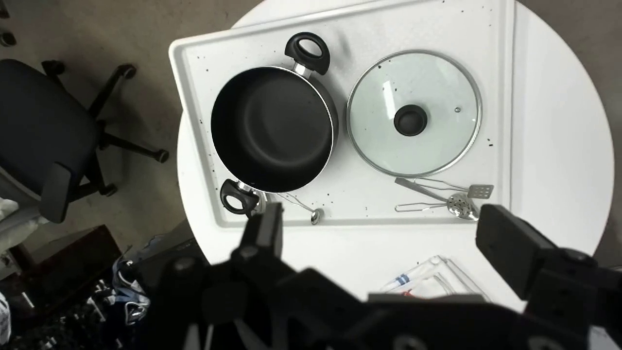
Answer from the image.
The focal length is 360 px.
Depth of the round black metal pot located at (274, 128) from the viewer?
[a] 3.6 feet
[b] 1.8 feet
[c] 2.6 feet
[c]
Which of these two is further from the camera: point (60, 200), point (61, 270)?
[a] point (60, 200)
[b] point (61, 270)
[b]
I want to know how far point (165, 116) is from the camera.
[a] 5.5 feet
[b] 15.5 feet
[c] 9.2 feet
[a]
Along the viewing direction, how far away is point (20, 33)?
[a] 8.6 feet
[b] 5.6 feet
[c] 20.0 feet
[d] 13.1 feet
[b]
